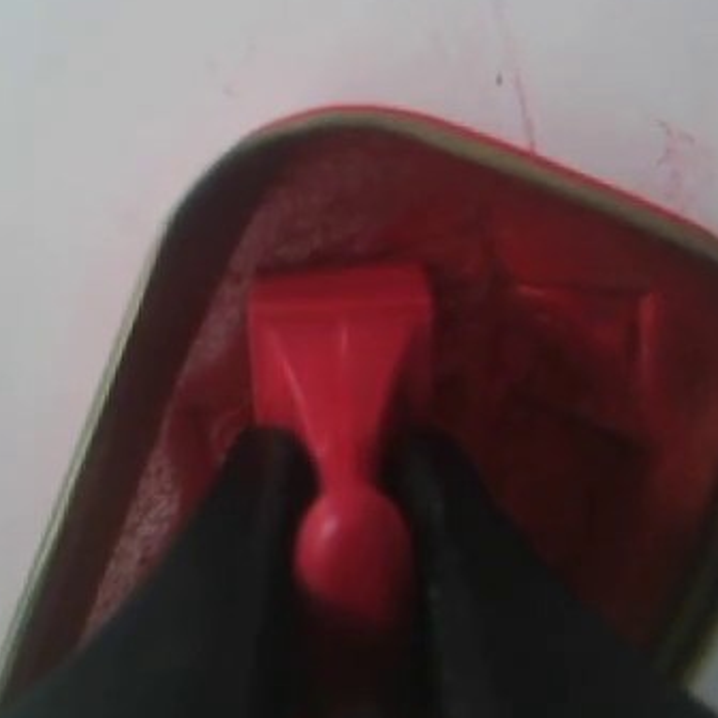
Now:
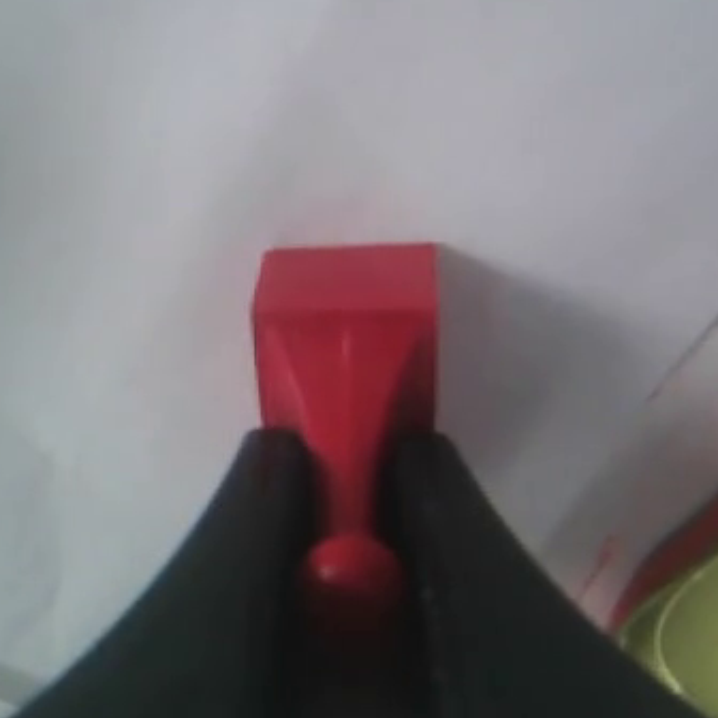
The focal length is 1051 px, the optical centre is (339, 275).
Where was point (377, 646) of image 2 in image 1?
moved
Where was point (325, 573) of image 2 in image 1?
moved
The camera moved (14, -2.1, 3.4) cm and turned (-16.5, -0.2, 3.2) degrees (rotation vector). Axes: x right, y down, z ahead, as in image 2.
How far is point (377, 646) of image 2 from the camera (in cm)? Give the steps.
Same point in image 1: it moved, so can't triangulate
Depth by eye ≈ 9.8 cm
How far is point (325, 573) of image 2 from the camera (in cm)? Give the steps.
Same point in image 1: it moved, so can't triangulate
Depth by eye ≈ 9.6 cm
